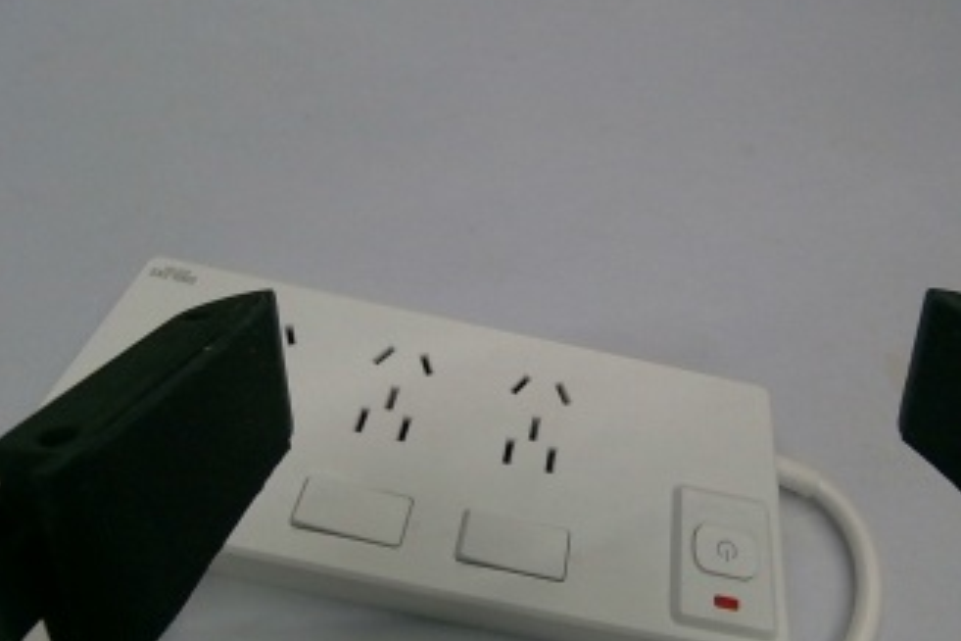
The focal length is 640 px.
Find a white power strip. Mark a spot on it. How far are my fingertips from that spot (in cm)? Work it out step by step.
Where the fingertips would meet: pixel (609, 317), depth ~ 11.2 cm
White power strip: pixel (518, 489), depth ~ 18.1 cm
Ahead = object depth - fingertip depth = 18.1 - 11.2 = 6.9 cm
Right of the fingertips ~ -2.0 cm
Down from the fingertips ~ 5.0 cm
Straight-line distance = sqrt(ahead**2 + right**2 + down**2) = sqrt(6.9**2 + (-2.0)**2 + 5.0**2) = 8.8 cm
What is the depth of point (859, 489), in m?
0.224
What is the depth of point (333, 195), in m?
0.274
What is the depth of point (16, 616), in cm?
5.4
